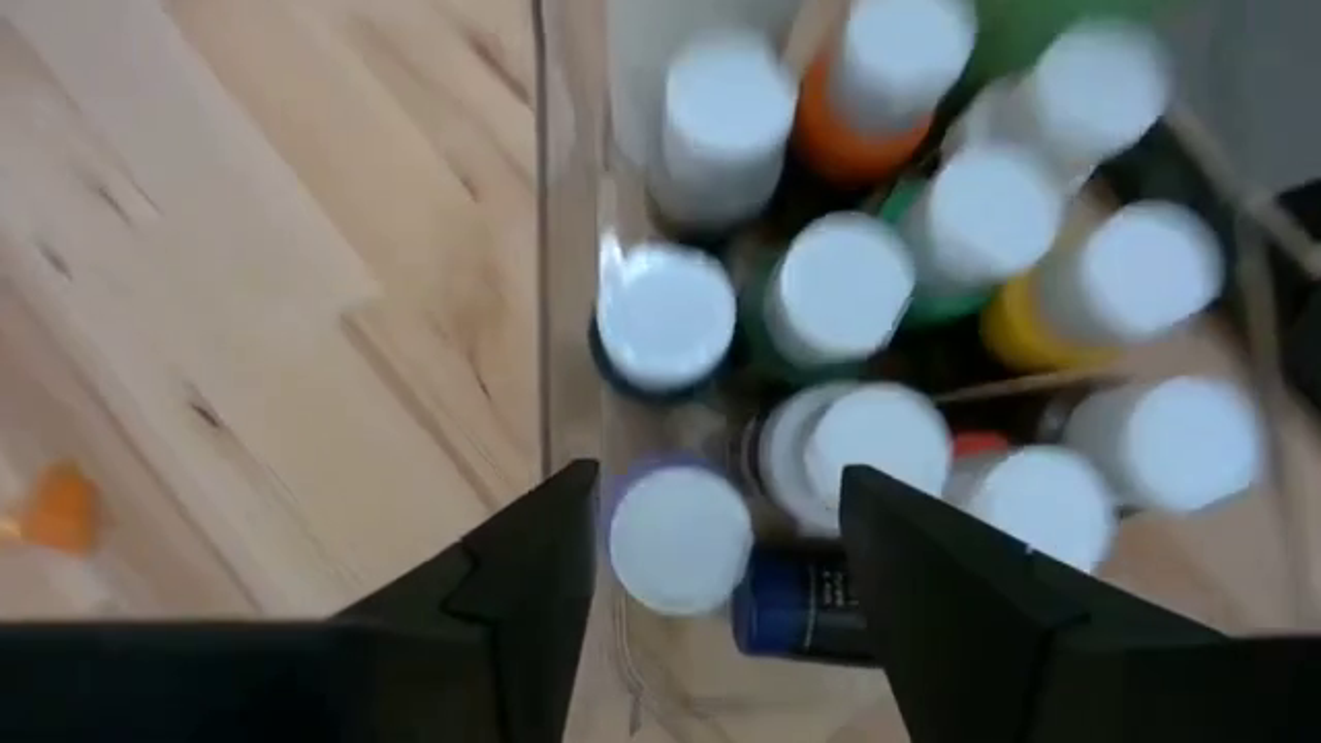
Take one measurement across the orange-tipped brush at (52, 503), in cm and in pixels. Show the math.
Real span ≈ 2.6 cm
Opposite edges: (45, 545), (60, 464)
Span in the image = √((60 - 45)² + (545 - 464)²) = 82 px
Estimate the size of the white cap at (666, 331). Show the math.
Real span ≈ 2.9 cm
Opposite edges: (666, 244), (666, 391)
Span in the image = 391 - 244 = 147 px
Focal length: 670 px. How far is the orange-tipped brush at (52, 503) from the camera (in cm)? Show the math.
Distance = focal length × real span / span in the image = 670 × 2.6 / 82 = 21.2 cm
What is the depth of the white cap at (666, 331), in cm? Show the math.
Distance = focal length × real span / span in the image = 670 × 2.9 / 147 = 13.2 cm
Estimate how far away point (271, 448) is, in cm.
22.4
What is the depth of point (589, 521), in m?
0.091
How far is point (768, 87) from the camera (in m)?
0.134
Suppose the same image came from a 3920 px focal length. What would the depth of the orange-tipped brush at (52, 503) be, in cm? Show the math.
Distance = focal length × real span / span in the image = 3920 × 2.6 / 82 = 124.3 cm
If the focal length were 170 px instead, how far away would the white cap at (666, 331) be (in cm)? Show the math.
Distance = focal length × real span / span in the image = 170 × 2.9 / 147 = 3.4 cm
